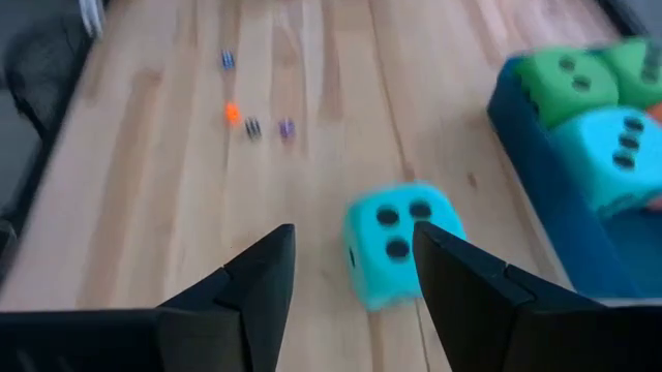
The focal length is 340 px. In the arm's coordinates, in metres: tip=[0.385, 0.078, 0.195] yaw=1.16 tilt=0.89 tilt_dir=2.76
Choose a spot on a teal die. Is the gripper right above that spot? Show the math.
Teal die: pixel (385, 213)
Where the gripper would land: (350, 325)
Error right in the picture ≈ 0.026 m
Error up in the picture ≈ 0.068 m
Picture right, in the arm's axes = (cos(yaw), sin(yaw)) = (cos(1.16), sin(1.16)) = (0.399, 0.917)
Picture up, in the arm's axes = (-sin(yaw), cos(yaw)) = (-0.917, 0.399)
Move = error right × picture right + error up × picture up = 0.026 × (0.399, 0.917) + 0.068 × (-0.917, 0.399) = (-0.052, 0.051) m
Goal = tip + move = (0.385, 0.078) + (-0.052, 0.051) = (0.333, 0.129) m
Length of the move = √((-0.052)² + 0.051²) = 0.073 m
Lined up (within 0.02 m)? 0.073 ≥ 0.02, so no
